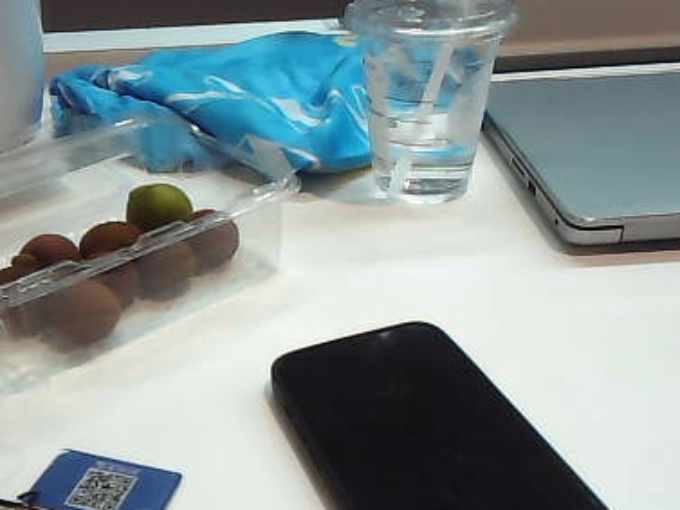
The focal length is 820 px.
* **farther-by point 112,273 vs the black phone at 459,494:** 2.5 inches
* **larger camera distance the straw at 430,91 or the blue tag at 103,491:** the straw
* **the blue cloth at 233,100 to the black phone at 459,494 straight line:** 13.5 inches
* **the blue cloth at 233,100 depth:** 21.5 inches
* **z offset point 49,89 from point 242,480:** 12.5 inches
